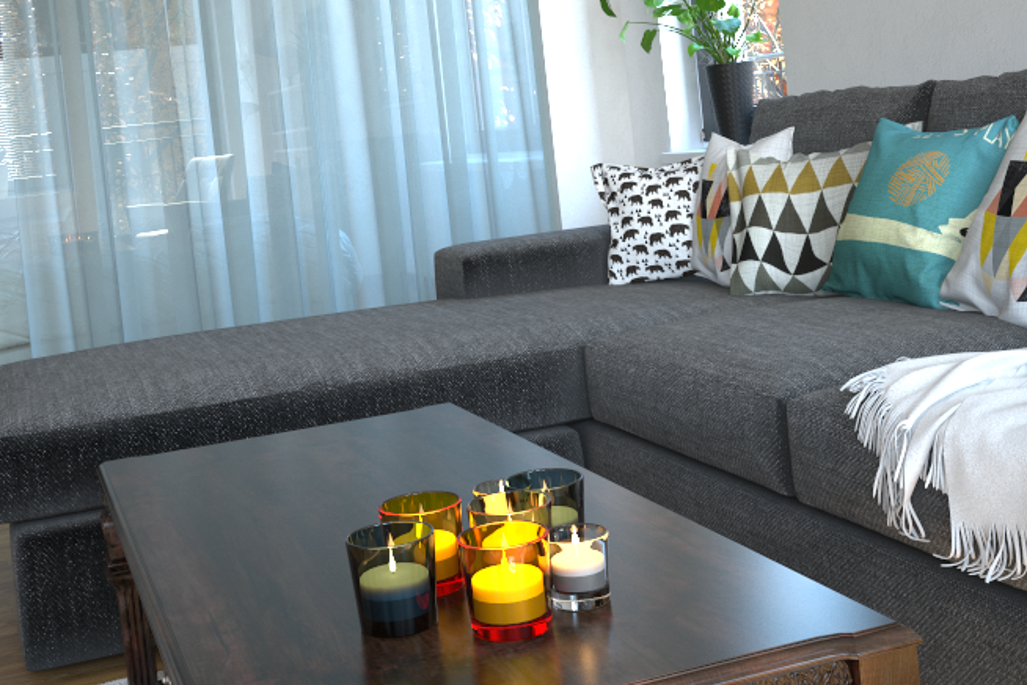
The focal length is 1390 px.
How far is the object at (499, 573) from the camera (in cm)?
119.2
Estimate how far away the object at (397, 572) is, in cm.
122.8
